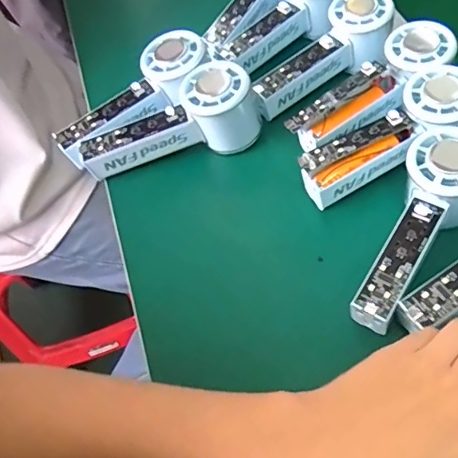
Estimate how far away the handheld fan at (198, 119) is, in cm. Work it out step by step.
Edge pixels: (91, 174), (247, 72)
True span ≈ 16.1 cm
Span in the image = √((247 - 91)² + (174 - 72)²) = 186 px
Focal length ≈ 500 px
Distance from the camera = focal length · true span / span in the image = 500 · 16.1 / 186 = 43.3 cm
